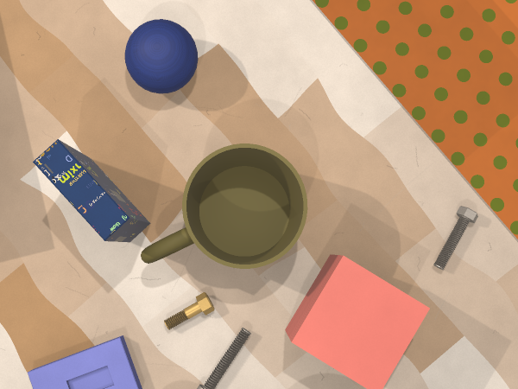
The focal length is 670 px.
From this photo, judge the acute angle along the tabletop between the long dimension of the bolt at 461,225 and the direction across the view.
61 degrees

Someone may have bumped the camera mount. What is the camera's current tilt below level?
85 degrees

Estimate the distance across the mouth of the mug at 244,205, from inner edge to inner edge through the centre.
2.8 in

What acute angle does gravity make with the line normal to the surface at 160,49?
8 degrees

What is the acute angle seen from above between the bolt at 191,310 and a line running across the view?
29 degrees

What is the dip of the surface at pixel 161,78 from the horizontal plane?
51 degrees

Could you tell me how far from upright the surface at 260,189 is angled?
90 degrees

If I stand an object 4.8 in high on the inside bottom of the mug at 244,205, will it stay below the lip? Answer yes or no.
No

